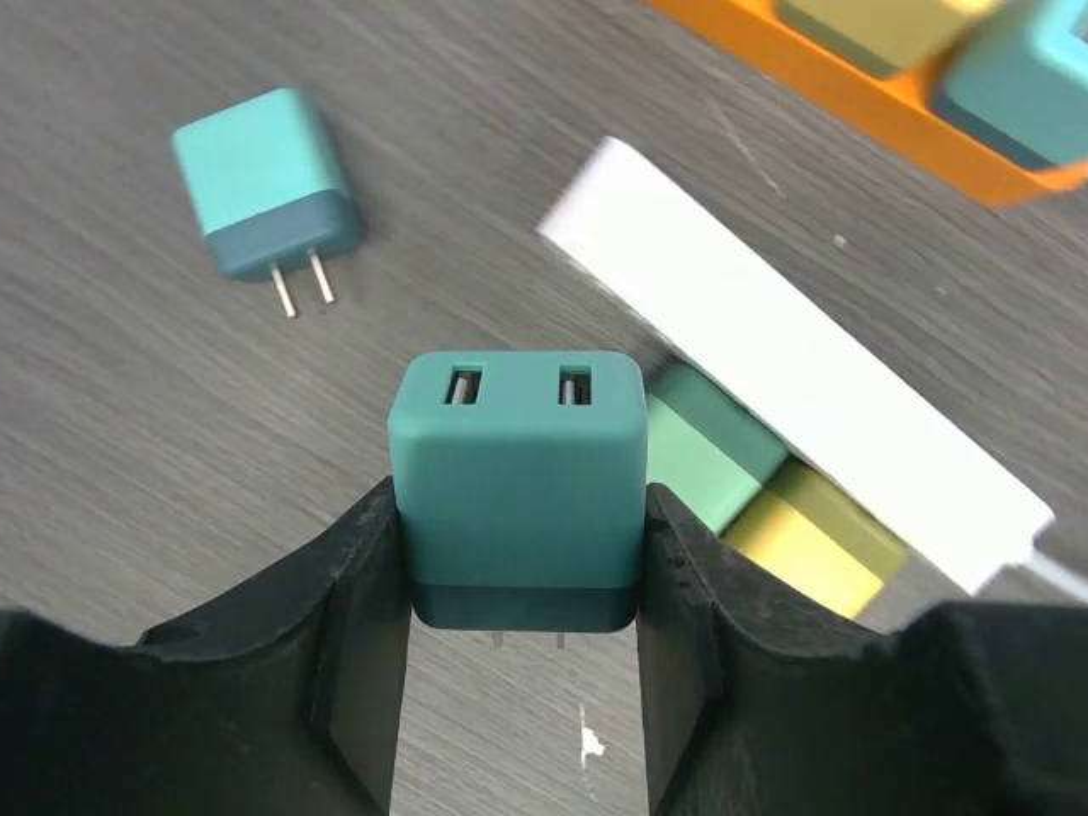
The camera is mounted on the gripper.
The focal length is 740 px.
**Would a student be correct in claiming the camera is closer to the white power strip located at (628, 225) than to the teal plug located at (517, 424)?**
No.

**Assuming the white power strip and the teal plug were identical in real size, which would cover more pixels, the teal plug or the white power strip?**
The teal plug.

